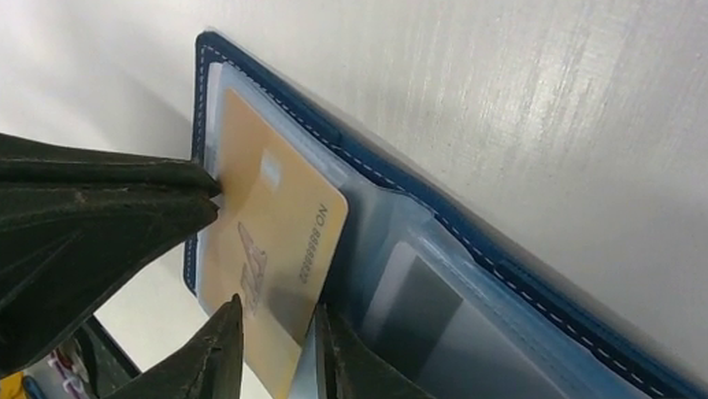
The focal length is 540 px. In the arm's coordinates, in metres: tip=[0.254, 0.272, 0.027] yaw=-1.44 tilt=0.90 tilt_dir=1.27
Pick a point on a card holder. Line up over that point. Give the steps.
Card holder: at (438, 298)
Spot straight below the gripper: (286, 309)
Gap right in the image: about 0.046 m
Gap up in the image: about 0.028 m
Image right, in the arm's axes = (cos(yaw), sin(yaw)) = (cos(-1.44), sin(-1.44)) = (0.130, -0.991)
Image up, in the arm's axes = (-sin(yaw), cos(yaw)) = (0.991, 0.130)
Move = gap right * image right + gap up * image up = 0.046 * (0.130, -0.991) + 0.028 * (0.991, 0.130) = (0.034, -0.042) m
New position = tip + move = (0.254, 0.272) + (0.034, -0.042) = (0.288, 0.230) m
Length of the move = sqrt(0.034^2 + (-0.042)^2) = 0.054 m
Lined up before moving (within 0.02 m)? 0.054 >= 0.02, so no
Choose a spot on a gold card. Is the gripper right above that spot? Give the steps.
Gold card: at (267, 247)
Spot straight below the gripper: (286, 309)
Gap right in the image: about -0.009 m
Gap up in the image: about 0.016 m
Image right, in the arm's axes = (cos(yaw), sin(yaw)) = (cos(-1.44), sin(-1.44)) = (0.130, -0.991)
Image up, in the arm's axes = (-sin(yaw), cos(yaw)) = (0.991, 0.130)
Move = gap right * image right + gap up * image up = -0.009 * (0.130, -0.991) + 0.016 * (0.991, 0.130) = (0.015, 0.011) m
New position = tip + move = (0.254, 0.272) + (0.015, 0.011) = (0.269, 0.283) m
Length of the move = sqrt(0.015^2 + 0.011^2) = 0.019 m
Lined up (within 0.02 m)? 0.019 < 0.02, so yes
